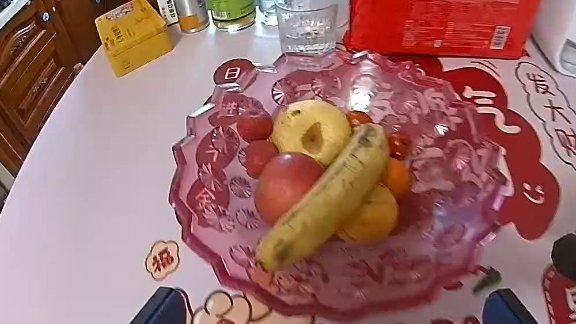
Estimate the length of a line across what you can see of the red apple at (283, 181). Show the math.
True size ≈ 5.8 cm
Edges: (257, 211), (306, 155)
Apparent size = sqrt((306 - 257)^2 + (211 - 155)^2) = 74 px
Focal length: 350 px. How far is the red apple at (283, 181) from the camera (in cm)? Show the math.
Depth = focal length * true size / apparent size = 350 * 5.8 / 74 = 27.4 cm
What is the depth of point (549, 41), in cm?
45.3
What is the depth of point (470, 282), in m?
0.289
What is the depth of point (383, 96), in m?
0.360
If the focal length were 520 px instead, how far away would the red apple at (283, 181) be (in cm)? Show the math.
Depth = focal length * true size / apparent size = 520 * 5.8 / 74 = 40.8 cm
